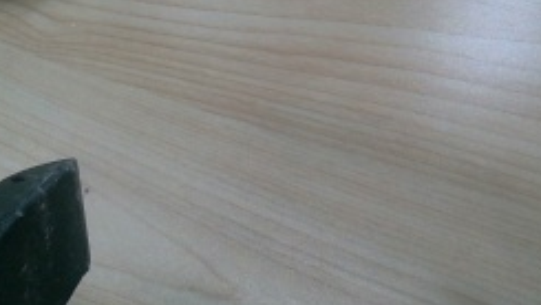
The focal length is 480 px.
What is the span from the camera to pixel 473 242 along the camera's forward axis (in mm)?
121

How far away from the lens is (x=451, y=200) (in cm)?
12.9

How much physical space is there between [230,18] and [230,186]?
0.073 meters

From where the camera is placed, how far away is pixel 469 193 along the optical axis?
130 mm

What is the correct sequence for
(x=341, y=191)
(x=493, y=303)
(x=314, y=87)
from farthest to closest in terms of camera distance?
(x=314, y=87) → (x=341, y=191) → (x=493, y=303)

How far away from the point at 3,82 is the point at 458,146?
0.486 ft

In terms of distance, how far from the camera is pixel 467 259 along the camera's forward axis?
0.119m

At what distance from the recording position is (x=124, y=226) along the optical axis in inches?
5.05

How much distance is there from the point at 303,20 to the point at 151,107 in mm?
64

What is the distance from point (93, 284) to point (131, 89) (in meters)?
0.066

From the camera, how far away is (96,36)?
0.175 metres

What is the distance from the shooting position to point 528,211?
0.126 metres

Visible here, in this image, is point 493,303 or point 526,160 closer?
point 493,303

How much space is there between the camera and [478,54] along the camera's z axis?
16.1 cm

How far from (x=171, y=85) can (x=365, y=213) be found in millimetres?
76

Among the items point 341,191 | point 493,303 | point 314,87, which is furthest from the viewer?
point 314,87

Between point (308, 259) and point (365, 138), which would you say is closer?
point (308, 259)

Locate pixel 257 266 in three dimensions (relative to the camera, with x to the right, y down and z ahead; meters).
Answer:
(-0.003, 0.028, 0.120)

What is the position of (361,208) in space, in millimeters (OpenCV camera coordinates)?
(24, 15, 128)

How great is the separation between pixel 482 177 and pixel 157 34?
0.119 m

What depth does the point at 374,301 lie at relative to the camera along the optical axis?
0.373 ft

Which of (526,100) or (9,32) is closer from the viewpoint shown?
(526,100)

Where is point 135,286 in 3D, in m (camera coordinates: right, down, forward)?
(-0.033, 0.033, 0.118)
